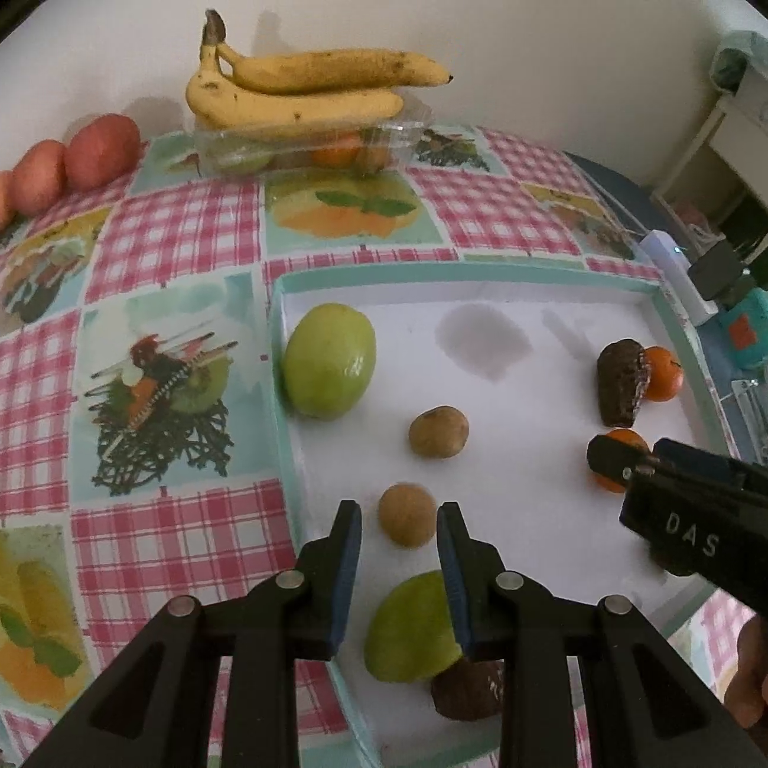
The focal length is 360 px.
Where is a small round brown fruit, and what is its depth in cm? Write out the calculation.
Pixel: (406, 507)
Edges: (407, 482), (407, 547)
Apparent span = 547 - 482 = 65 px
True span ≈ 2.8 cm
Distance from the camera = focal length * true span / apparent span = 360 * 2.8 / 65 = 15.5 cm
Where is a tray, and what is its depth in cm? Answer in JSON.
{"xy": [524, 489], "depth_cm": 17.3}
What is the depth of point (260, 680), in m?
0.044
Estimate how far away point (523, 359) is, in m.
0.202
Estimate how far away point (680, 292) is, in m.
0.285
